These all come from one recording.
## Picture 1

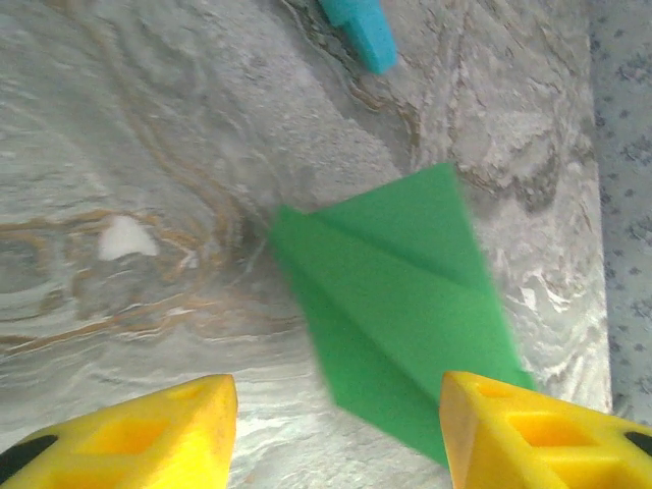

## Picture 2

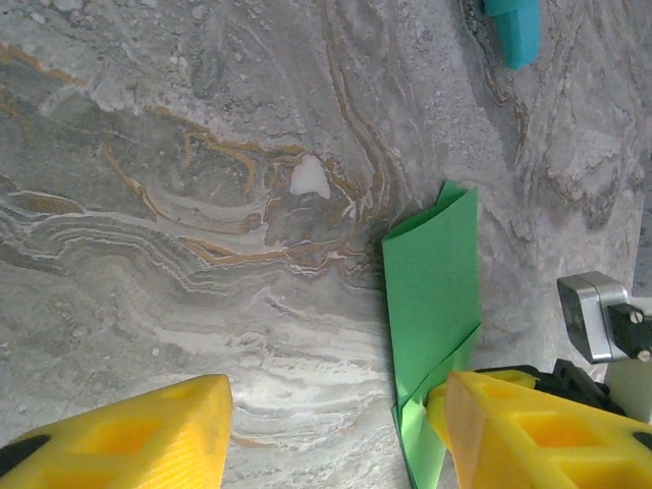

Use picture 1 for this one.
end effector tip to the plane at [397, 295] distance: 8 centimeters
